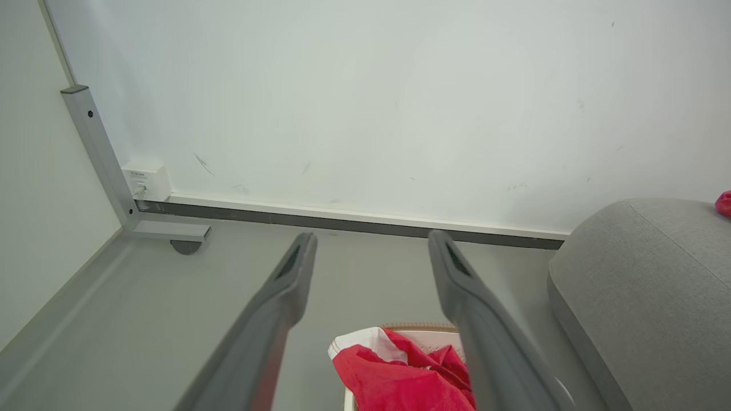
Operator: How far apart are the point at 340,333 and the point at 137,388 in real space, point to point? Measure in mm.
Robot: Best guess: 369 millimetres.
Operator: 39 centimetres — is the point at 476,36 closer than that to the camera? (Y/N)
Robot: N.
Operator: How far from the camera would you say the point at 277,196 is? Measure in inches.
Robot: 31.1 inches.
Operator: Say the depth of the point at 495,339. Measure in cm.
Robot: 6.5 centimetres from the camera.
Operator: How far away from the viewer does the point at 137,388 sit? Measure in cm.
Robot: I'd estimate 46.2 centimetres.
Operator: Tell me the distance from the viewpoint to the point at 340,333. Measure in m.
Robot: Approximately 0.593 metres.
